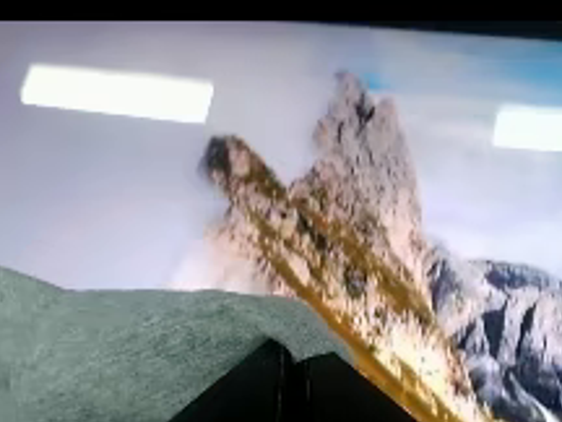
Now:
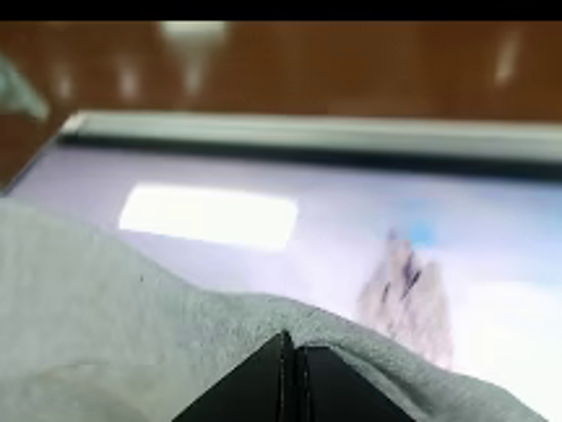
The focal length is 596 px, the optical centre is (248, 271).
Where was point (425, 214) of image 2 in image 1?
[378, 51]
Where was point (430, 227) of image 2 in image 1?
[383, 64]
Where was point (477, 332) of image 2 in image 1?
[428, 164]
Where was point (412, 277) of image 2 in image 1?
[366, 114]
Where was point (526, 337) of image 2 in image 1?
[474, 168]
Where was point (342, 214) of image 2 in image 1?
[294, 52]
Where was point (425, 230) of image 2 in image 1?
[378, 67]
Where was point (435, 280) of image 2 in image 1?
[391, 117]
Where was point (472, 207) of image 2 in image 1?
[424, 43]
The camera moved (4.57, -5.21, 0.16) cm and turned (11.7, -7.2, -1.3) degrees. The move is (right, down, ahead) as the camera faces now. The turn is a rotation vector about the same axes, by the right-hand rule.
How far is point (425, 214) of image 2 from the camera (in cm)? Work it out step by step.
In image 1: (378, 51)
Lens distortion: small
Without the rotation = (378, 51) rotated by (-11.7, 7.2, 1.3) degrees = (454, 180)
Disparity in y = 180 - 214 = -34 px
Pixels from centre = 180 - 271 = -91 px
Depth = (focal length * move down - pixels from centre * move ahead) / disparity = (596 * (-5.21) - (-91) * 0.16) / (-34) = (-3105.16 - (-14.56)) / (-34) = -3090.6 / (-34) = 90.9 cm
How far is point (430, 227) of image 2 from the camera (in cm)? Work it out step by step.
In image 1: (383, 64)
Lens distortion: small
Without the rotation = (383, 64) rotated by (-11.7, 7.2, 1.3) degrees = (459, 192)
Disparity in y = 192 - 227 = -35 px
Pixels from centre = 192 - 271 = -79 px
Depth = (focal length * move down - pixels from centre * move ahead) / disparity = (596 * (-5.21) - (-79) * 0.16) / (-35) = (-3105.16 - (-12.64)) / (-35) = -3092.52 / (-35) = 88.4 cm
